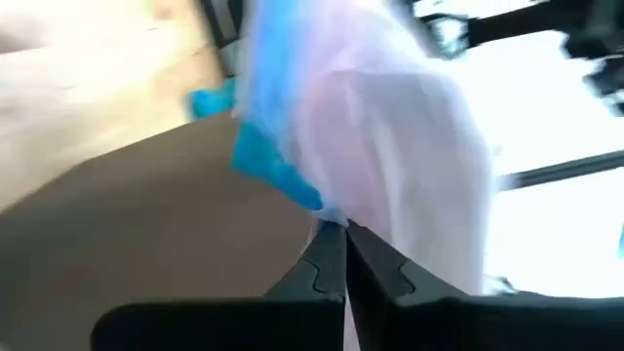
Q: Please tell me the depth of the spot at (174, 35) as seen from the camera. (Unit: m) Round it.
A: Estimated at 0.43 m.
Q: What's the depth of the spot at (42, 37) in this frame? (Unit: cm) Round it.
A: It's about 22 cm away.
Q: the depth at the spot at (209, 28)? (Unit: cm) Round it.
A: The spot at (209, 28) sits about 58 cm away.
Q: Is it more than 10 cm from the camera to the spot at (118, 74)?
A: yep
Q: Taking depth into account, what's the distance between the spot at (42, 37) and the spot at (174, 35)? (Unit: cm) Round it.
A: They're about 23 cm apart.
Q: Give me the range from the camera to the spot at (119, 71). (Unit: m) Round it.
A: The spot at (119, 71) sits about 0.30 m away.
